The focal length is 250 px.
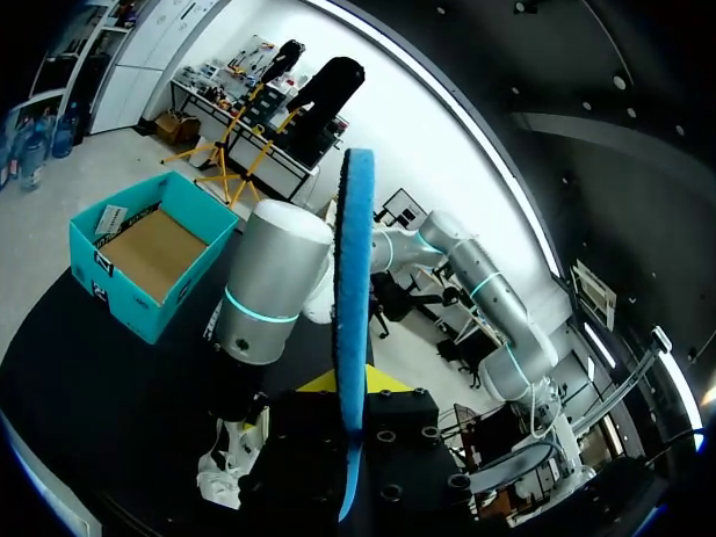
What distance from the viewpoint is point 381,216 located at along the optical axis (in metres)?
3.009

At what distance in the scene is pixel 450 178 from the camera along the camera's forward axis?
3.013m

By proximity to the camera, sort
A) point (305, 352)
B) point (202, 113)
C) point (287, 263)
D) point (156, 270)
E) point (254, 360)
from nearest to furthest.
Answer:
point (287, 263) → point (254, 360) → point (156, 270) → point (305, 352) → point (202, 113)

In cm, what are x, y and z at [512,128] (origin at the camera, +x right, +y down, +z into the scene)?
(192.2, -175.9, 223.5)

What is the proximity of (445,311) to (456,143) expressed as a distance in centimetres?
287.7

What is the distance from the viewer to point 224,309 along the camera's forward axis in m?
0.254

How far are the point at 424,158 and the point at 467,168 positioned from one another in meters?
0.646

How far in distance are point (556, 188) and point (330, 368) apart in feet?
12.496

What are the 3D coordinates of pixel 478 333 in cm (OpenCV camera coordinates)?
(216.8, 115.8, 391.7)

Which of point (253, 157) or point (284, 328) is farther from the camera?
point (253, 157)

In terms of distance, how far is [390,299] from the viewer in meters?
2.397

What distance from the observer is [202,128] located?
96.41 inches

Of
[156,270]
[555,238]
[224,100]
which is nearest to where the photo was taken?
[156,270]

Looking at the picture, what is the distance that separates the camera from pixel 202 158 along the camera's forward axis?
2239mm

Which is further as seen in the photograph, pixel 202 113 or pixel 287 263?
pixel 202 113

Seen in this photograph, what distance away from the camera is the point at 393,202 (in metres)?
3.084

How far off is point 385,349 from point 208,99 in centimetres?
353.4

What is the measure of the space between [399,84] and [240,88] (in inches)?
78.32

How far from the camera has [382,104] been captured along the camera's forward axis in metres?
2.518

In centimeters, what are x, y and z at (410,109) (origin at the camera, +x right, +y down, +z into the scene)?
(65.2, -198.5, 254.7)

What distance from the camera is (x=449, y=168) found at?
9.671 feet

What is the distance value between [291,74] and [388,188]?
1.990m

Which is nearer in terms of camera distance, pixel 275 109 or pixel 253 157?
pixel 275 109
